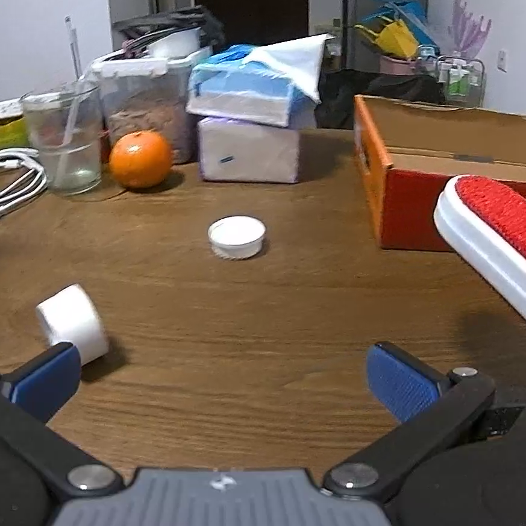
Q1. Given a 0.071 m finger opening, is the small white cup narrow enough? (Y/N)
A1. Y

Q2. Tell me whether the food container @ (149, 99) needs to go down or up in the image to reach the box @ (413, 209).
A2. down

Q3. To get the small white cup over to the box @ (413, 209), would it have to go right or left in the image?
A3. right

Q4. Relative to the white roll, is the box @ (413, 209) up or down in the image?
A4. up

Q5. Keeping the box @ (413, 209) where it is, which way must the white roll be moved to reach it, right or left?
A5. right

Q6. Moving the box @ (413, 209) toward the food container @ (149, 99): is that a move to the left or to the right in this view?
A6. left

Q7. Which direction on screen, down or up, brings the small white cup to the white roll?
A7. down

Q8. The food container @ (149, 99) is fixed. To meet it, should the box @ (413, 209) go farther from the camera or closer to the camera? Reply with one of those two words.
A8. farther

